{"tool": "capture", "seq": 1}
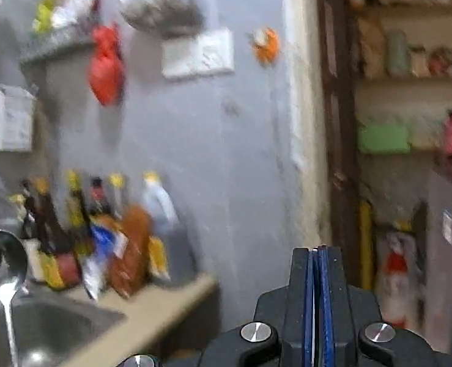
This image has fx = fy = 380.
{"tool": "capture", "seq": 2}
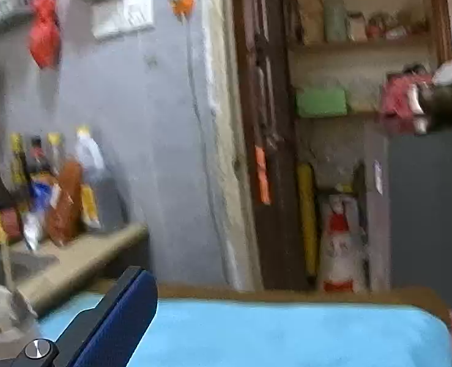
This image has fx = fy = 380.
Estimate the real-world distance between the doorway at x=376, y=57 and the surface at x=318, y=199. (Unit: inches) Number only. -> 33.5
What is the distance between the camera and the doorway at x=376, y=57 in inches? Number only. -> 73.7
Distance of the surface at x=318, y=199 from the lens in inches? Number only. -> 77.0
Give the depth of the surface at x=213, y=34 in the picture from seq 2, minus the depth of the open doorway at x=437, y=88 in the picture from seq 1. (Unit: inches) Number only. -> -38.0
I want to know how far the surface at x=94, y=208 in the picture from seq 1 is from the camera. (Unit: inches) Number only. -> 37.1
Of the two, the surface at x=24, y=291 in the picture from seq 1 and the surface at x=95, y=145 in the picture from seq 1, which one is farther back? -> surface at x=95, y=145 in the picture from seq 1
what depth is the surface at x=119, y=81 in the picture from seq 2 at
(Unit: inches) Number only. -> 33.9
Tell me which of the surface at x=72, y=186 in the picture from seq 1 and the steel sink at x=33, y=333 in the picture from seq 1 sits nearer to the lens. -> steel sink at x=33, y=333 in the picture from seq 1
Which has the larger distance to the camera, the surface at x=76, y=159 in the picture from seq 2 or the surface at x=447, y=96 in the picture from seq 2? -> surface at x=447, y=96 in the picture from seq 2
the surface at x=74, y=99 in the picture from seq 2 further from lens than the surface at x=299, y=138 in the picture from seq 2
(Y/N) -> N
